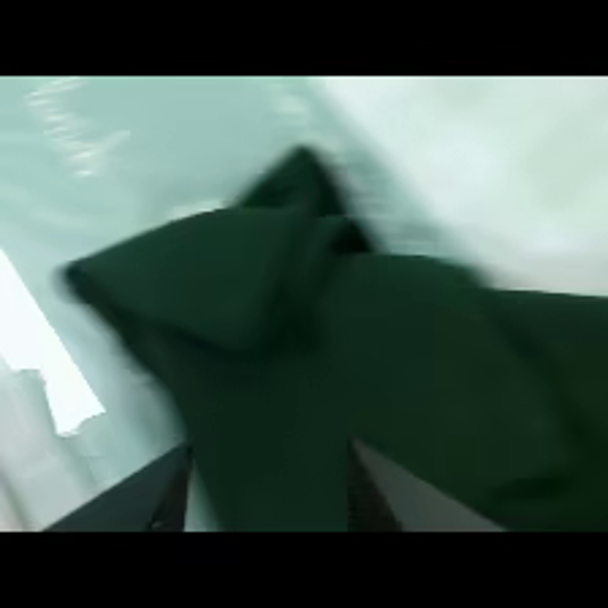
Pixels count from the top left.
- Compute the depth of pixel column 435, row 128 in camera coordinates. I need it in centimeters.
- The depth is 33.9 centimeters.
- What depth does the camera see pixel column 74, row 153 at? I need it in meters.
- It's about 0.441 meters away.
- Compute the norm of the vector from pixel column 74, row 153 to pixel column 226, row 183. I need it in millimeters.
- Roughly 126 millimeters.
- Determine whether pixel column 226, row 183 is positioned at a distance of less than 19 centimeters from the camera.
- No.
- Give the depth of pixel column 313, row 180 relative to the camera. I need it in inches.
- Estimated at 14.3 inches.
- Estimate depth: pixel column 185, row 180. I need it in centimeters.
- It's about 40.4 centimeters away.
